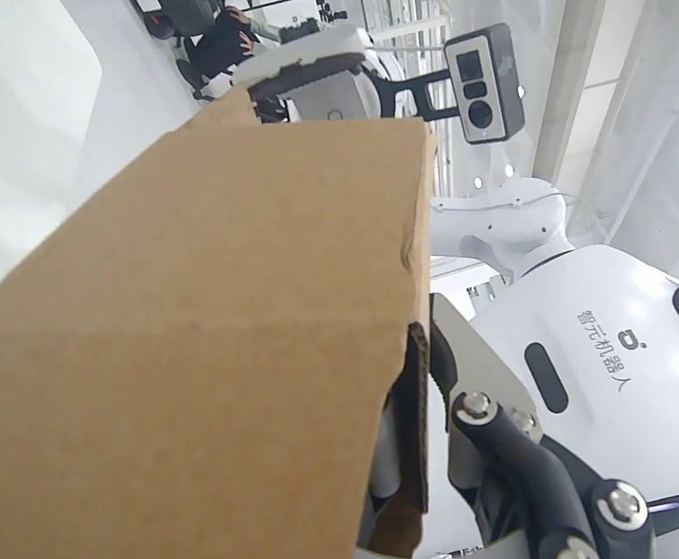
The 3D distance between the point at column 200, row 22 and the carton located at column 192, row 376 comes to 270 centimetres.
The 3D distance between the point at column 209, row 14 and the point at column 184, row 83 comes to 52 centimetres.
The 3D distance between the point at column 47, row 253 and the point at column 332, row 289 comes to 6 centimetres.
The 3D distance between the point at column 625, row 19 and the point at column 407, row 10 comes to 287 centimetres.
